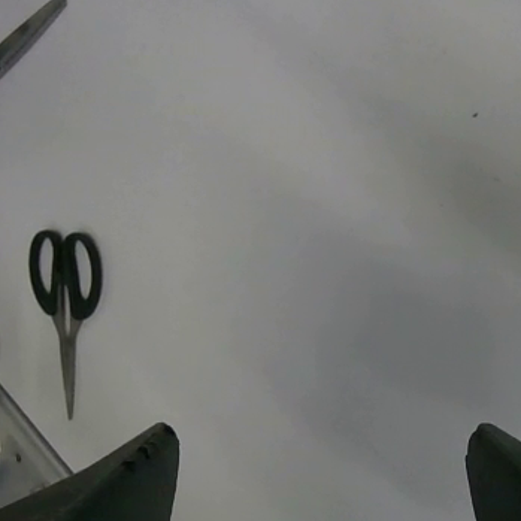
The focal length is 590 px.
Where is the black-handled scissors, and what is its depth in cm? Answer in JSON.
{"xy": [61, 297], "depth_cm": 35.7}
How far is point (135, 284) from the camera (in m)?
0.330
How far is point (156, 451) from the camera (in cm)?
12.9
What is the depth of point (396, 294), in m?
0.259
